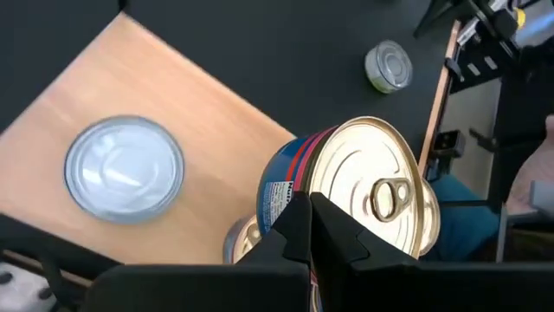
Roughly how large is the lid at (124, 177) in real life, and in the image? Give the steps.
True size ≈ 8.6 cm
Opposite edges: (124, 116), (124, 223)
Size in the image = 223 − 116 = 107 px
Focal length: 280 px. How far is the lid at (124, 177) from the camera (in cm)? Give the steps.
Depth = focal length × true size / size in the image = 280 × 8.6 / 107 = 22.5 cm
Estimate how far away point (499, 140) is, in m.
2.148
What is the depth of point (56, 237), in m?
0.218
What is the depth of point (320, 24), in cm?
46.1
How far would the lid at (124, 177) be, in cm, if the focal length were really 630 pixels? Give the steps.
Depth = focal length × true size / size in the image = 630 × 8.6 / 107 = 50.6 cm
